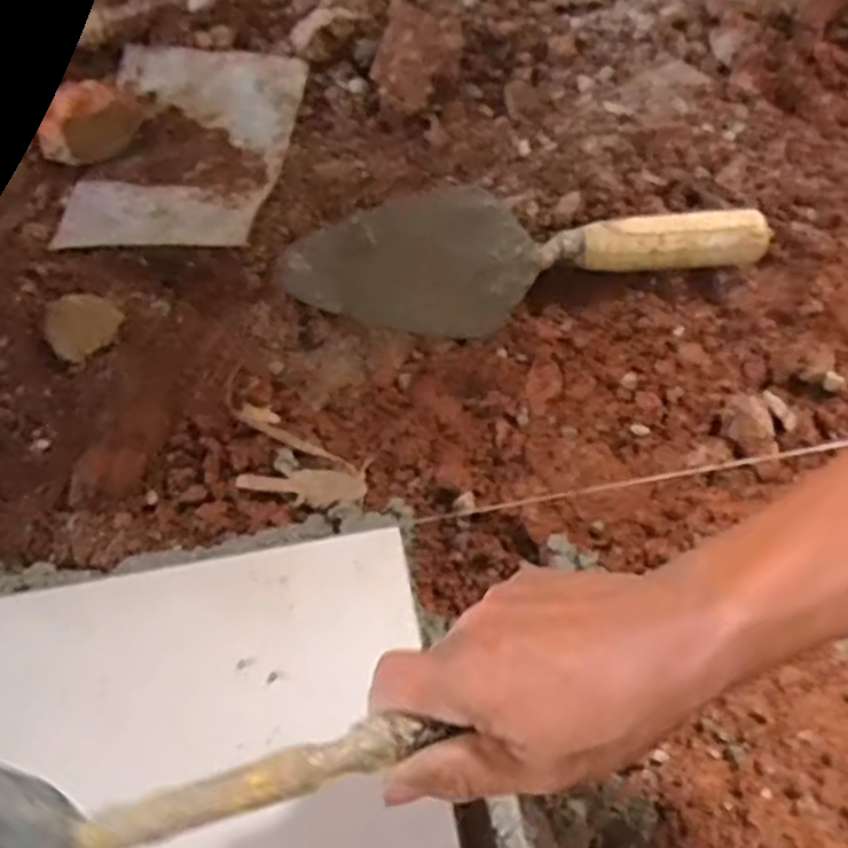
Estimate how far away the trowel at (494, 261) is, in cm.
53.7
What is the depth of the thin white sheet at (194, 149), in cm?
60.0
